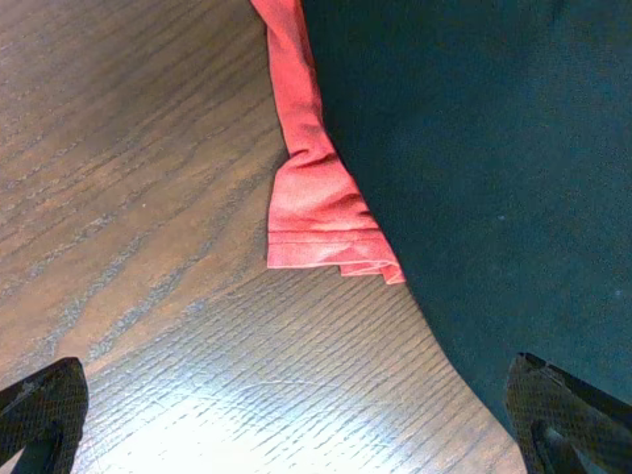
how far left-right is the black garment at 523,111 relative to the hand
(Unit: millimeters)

Around 129 millimeters to the right.

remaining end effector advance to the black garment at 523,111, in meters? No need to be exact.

The black garment at 523,111 is 0.18 meters ahead.

